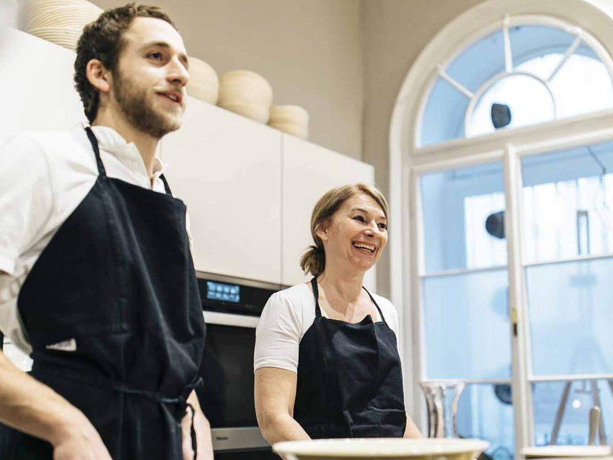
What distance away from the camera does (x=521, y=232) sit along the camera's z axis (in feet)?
11.4

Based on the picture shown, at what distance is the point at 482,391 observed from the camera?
3.46 meters

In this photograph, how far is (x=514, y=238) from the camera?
344 centimetres

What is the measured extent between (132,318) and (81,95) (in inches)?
19.1

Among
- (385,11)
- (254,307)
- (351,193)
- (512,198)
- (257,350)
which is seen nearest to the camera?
(257,350)

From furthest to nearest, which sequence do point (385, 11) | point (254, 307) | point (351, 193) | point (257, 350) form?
point (385, 11)
point (254, 307)
point (351, 193)
point (257, 350)

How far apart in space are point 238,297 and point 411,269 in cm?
135

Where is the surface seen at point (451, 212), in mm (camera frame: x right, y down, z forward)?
(722, -87, 3723)

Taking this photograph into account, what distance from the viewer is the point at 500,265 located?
3.50 meters

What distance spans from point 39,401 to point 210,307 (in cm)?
169

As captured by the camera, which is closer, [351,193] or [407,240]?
[351,193]

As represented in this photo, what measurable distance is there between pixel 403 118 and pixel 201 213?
1.68m

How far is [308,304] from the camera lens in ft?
6.24

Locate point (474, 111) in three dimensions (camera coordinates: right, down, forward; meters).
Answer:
(0.84, -0.59, 3.75)

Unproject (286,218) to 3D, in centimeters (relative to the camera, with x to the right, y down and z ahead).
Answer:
(-8, -5, 300)

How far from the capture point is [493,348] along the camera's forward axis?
347 centimetres

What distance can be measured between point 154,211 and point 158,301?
15 cm

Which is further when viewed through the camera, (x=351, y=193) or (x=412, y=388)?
(x=412, y=388)

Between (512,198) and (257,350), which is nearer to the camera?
(257,350)

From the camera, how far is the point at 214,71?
3.13 m

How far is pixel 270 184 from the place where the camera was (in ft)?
9.63

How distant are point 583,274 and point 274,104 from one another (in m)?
1.59

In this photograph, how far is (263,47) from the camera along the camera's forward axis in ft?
11.6
